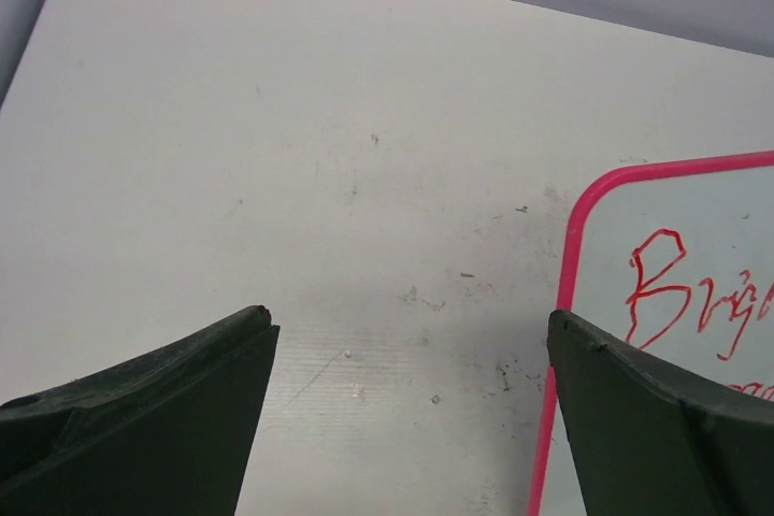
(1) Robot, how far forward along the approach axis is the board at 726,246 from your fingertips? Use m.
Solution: 0.072 m
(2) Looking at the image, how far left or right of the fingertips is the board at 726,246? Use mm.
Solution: Right by 154 mm
